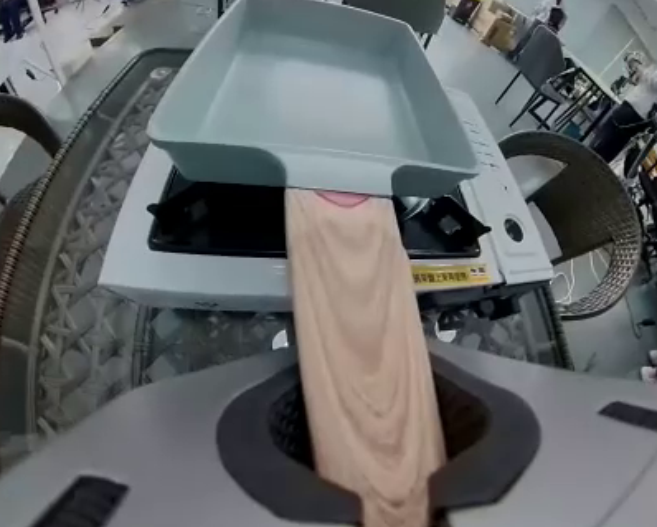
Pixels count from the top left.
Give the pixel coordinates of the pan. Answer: column 309, row 98
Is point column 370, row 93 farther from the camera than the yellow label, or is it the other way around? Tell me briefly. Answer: The farther one is the yellow label.
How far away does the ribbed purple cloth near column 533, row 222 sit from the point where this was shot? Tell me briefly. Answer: I can't spot any ribbed purple cloth.
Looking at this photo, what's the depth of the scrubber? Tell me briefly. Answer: I can't answer that: there isn't a scrubber in the photo.
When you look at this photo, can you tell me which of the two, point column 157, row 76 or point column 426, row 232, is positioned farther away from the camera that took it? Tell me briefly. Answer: Point column 157, row 76, I'd say.
